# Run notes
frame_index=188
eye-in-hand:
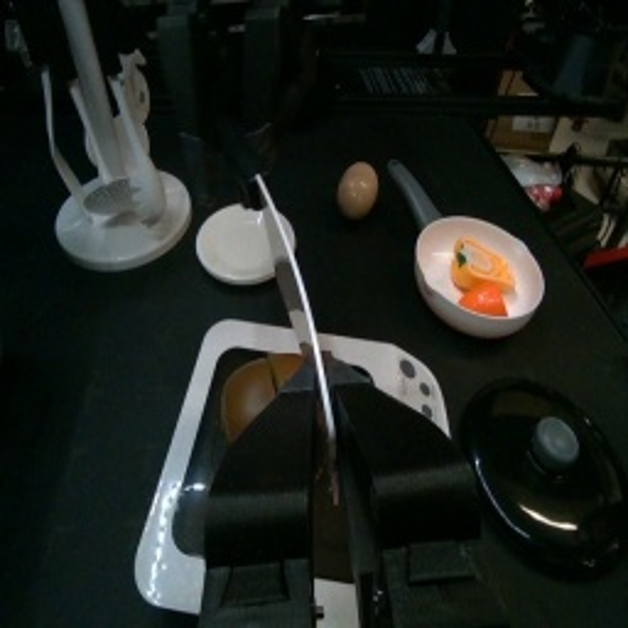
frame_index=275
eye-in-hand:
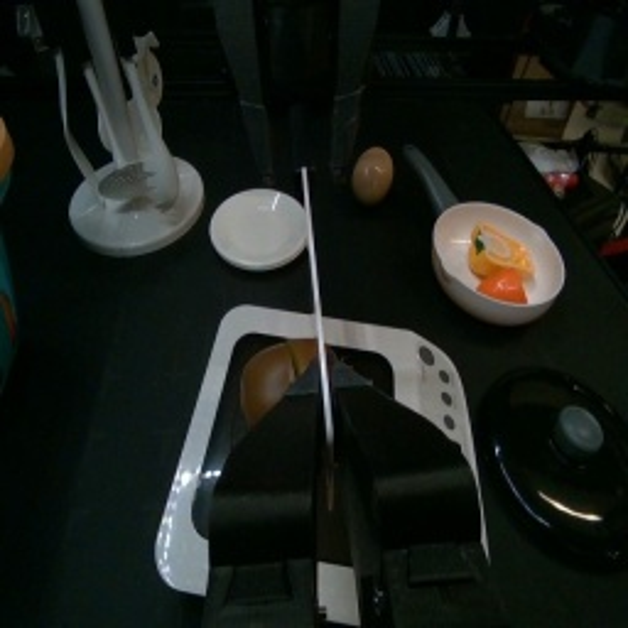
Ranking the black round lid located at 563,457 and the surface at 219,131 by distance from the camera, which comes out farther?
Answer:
The surface at 219,131.
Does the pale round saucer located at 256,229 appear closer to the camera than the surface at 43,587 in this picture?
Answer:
No.
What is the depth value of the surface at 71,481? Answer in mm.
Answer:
255mm.
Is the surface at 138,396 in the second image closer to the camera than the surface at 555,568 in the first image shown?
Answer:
No.
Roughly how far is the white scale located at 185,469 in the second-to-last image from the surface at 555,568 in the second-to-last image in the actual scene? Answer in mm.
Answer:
244mm.
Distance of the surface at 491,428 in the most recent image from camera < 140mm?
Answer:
No.
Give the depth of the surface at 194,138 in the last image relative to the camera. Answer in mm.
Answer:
506mm.
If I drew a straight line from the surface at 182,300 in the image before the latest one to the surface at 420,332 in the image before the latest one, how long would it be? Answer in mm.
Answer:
222mm.
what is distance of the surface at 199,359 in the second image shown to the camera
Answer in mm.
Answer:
314mm.
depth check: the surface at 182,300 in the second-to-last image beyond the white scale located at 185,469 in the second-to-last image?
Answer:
Yes.
